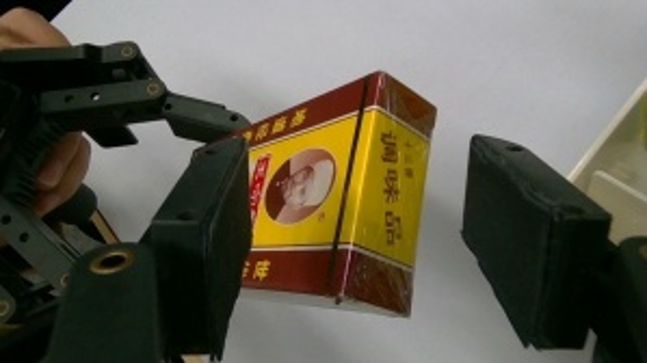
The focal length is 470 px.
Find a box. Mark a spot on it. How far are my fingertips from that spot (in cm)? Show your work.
Where the fingertips would meet: at (356, 165), depth ≈ 11.2 cm
Box: at (340, 148), depth ≈ 12.8 cm
Forward = object depth - fingertip depth = 12.8 - 11.2 = 1.6 cm
Right of the fingertips ≈ -0.3 cm
Down from the fingertips ≈ -0.4 cm
Total distance = √(forward² + right² + down²) = √(1.6² + (-0.3)² + (-0.4)²) = 1.7 cm
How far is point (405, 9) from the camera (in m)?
0.34
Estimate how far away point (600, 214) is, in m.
0.07
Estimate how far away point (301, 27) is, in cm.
37.3
